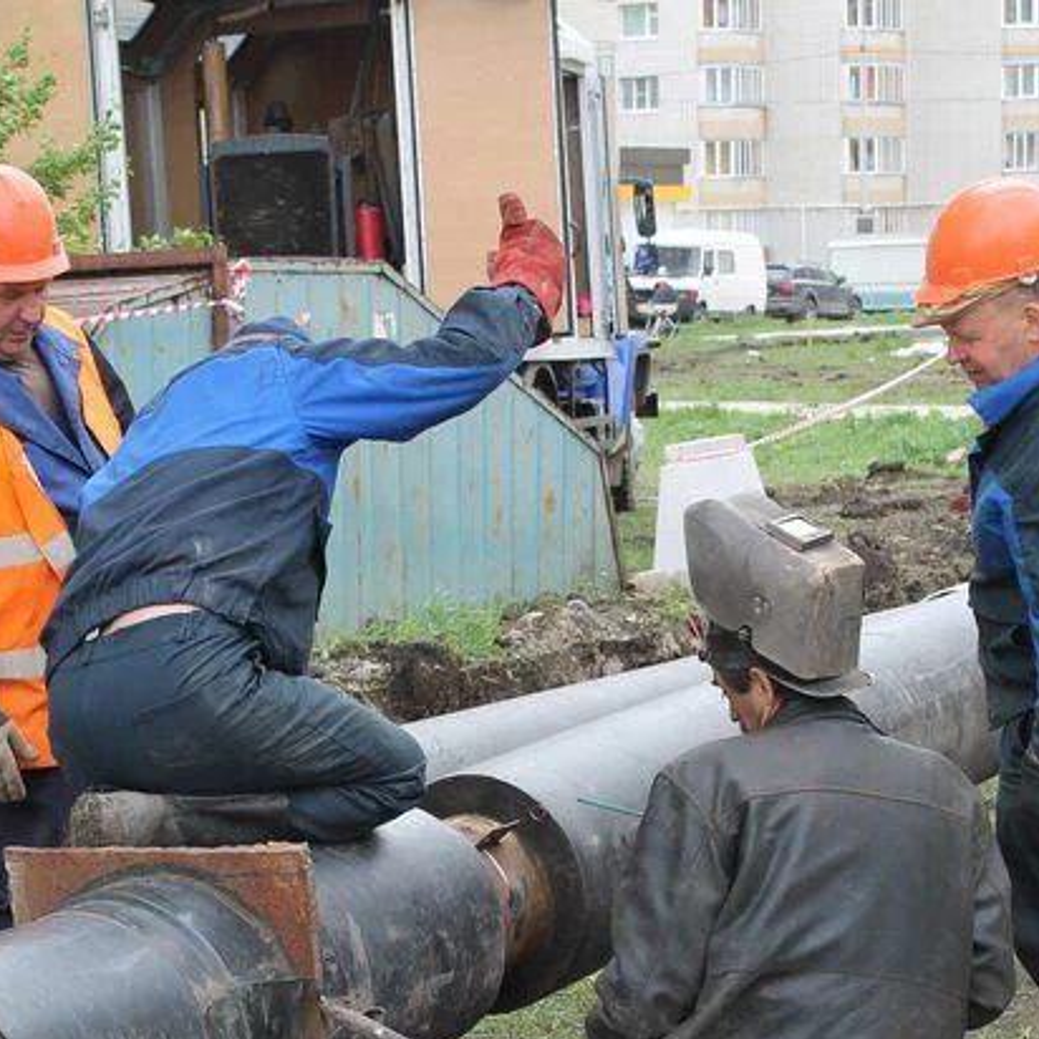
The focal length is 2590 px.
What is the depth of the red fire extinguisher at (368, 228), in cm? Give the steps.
Opposite edges: (368, 201), (372, 262)
True size ≈ 33.2 cm
Size in the image = √((372 - 368)² + (262 - 201)²) = 61 px
Depth = focal length · true size / size in the image = 2590 · 33.2 / 61 = 1409.6 cm
